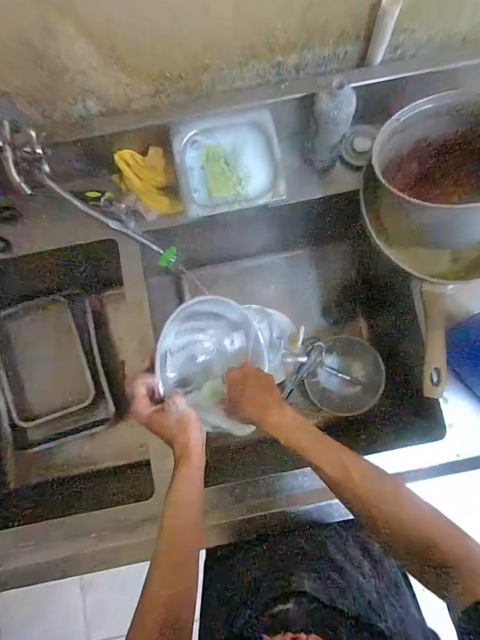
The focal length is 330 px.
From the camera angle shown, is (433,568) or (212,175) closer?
(433,568)

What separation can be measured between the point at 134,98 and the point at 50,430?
32.04 inches

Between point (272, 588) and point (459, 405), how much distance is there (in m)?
0.557

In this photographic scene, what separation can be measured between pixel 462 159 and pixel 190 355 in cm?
57.0

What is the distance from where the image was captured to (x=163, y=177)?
2.094 feet

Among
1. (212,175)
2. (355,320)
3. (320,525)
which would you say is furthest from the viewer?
(355,320)

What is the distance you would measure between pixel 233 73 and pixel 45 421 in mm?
915

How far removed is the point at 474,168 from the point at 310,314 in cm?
49.9

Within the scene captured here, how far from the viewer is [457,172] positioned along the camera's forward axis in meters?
0.549

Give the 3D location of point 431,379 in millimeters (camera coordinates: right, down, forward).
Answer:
(295, 91, 480)

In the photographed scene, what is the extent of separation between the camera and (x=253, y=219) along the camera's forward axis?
883 mm

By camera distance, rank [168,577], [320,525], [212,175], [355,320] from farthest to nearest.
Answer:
[355,320] → [212,175] → [320,525] → [168,577]

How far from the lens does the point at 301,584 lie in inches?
16.63

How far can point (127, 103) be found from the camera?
0.578 meters

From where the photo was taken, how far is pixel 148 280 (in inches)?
34.30

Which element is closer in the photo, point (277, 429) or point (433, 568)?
point (433, 568)

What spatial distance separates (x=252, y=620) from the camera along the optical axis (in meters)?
0.379

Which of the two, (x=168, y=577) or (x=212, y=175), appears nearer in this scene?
(x=168, y=577)

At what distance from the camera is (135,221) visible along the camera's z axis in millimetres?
665

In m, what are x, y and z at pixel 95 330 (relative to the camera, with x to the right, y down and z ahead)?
(-0.391, 0.029, 0.927)

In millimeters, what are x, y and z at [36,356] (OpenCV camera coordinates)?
(-543, 98, 927)

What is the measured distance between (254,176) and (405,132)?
299mm

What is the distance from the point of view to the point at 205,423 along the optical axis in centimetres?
46.0
